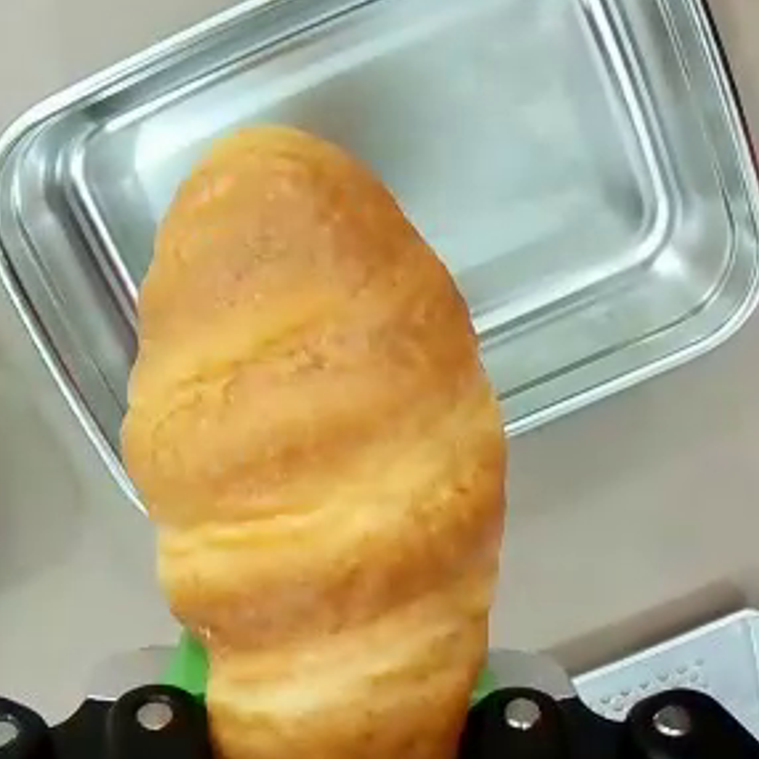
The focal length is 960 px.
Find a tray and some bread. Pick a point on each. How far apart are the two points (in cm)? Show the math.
Tray: at (516, 62), depth ≈ 26.7 cm
Bread: at (314, 447), depth ≈ 10.1 cm
Gap across the image ≈ 10.6 cm
Depth gap = 26.7 - 10.1 = 16.6 cm
Total distance = √(gap across the image² + depth gap²) = √(10.6² + 16.6²) = 19.7 cm
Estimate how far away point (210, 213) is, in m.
0.107
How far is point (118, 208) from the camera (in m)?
0.280
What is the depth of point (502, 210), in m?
0.283
